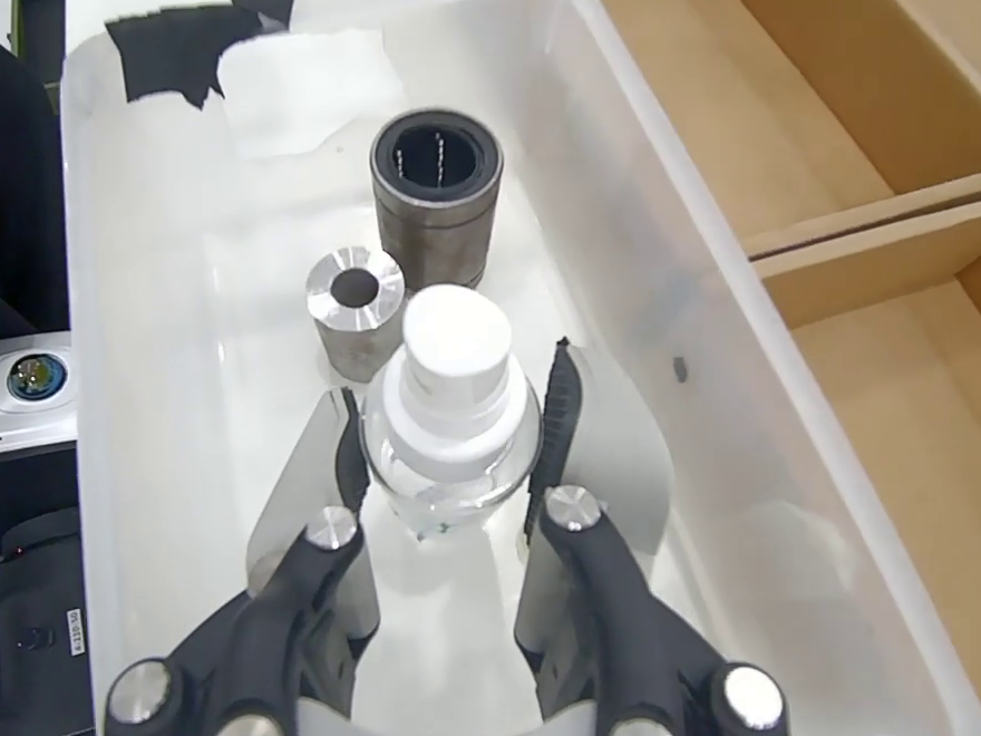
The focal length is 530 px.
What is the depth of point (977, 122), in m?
0.249
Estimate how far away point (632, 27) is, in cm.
33.9
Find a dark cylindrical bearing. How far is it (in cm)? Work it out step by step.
Location: (436, 165)
Endpoints: (375, 203), (498, 194)
Size in the image = sqrt((498 - 375)^2 + (203 - 194)^2) = 123 px
Actual size ≈ 4.7 cm
Distance = focal length * actual size / size in the image = 530 * 4.7 / 123 = 20.3 cm
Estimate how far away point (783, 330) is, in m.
0.150
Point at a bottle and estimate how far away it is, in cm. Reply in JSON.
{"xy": [450, 426], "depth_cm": 9.8}
